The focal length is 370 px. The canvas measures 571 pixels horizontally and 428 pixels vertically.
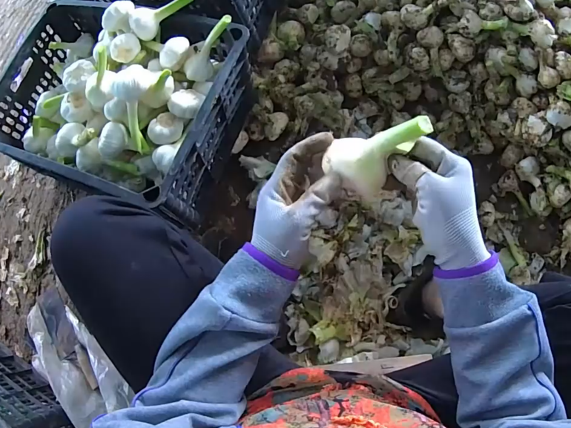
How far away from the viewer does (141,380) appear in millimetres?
389

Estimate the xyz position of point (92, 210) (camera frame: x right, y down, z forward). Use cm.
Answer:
(-21.2, -1.1, 37.1)

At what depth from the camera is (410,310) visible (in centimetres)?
67.4

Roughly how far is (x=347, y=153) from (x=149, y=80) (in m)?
0.32

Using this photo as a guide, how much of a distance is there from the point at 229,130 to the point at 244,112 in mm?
60

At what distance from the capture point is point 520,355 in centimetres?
28.3

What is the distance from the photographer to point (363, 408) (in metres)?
0.30

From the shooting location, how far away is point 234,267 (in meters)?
0.36

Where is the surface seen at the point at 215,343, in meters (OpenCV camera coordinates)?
(-0.071, 0.125, 0.347)

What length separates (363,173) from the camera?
1.153 ft

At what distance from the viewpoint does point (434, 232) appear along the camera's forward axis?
1.048 feet

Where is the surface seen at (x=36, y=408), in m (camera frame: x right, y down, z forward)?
(-0.499, 0.343, 0.530)

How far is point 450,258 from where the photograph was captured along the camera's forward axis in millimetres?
321

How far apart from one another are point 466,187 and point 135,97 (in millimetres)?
455

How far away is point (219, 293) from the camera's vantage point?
0.34m
